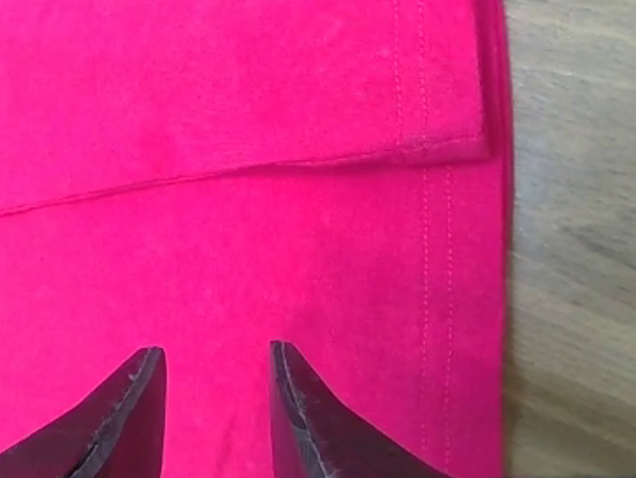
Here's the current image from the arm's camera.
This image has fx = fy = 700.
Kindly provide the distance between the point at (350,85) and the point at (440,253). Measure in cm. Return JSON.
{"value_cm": 5.4}
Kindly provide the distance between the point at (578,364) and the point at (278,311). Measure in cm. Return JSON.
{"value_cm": 8.7}
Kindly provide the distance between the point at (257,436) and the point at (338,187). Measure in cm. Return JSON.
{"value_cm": 8.4}
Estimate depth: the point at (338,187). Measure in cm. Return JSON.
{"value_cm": 21.2}
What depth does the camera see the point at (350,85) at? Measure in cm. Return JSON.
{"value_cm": 20.3}
